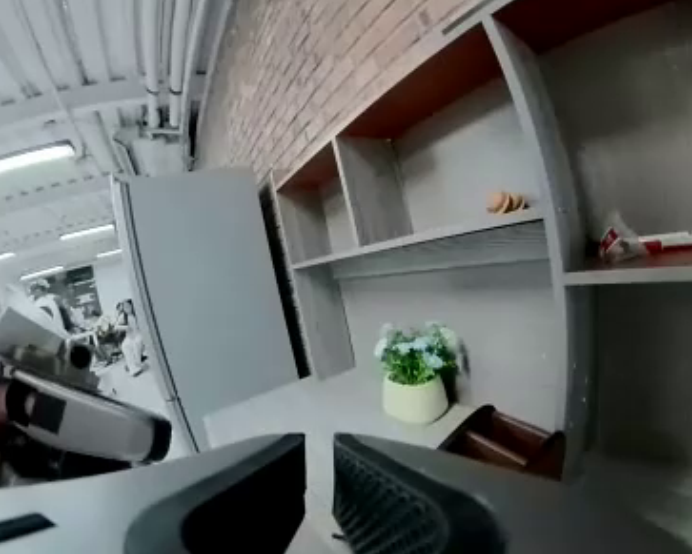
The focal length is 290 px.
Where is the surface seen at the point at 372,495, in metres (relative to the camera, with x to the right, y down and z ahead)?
(0.010, 0.070, 0.079)

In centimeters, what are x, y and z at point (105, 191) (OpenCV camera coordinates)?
(-314.5, -119.8, 304.3)

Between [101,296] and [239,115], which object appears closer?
[239,115]

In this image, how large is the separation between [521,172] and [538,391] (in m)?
0.330

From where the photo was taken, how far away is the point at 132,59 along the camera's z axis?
1582 mm

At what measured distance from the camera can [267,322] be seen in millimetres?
1110

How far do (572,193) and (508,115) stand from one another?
0.508 feet

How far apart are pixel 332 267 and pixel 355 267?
109 mm

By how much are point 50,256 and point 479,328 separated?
16.086ft

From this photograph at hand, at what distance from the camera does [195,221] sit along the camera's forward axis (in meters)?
0.982

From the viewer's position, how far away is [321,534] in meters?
0.284

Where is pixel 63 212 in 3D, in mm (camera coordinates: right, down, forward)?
(-3650, -923, 2762)

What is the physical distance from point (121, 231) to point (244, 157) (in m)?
0.762

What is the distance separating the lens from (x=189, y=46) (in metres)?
1.301

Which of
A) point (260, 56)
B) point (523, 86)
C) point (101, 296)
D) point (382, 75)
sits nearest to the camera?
point (523, 86)

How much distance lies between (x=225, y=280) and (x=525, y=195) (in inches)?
38.21

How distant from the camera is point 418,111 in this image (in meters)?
0.445

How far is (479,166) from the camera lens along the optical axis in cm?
42.1

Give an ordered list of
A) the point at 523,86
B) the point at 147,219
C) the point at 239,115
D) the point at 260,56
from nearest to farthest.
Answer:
the point at 523,86
the point at 147,219
the point at 260,56
the point at 239,115

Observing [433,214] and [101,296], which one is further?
[101,296]

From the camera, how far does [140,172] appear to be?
2.756 meters

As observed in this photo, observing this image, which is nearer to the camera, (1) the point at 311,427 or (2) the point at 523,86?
(2) the point at 523,86

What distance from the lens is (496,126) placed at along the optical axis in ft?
1.246
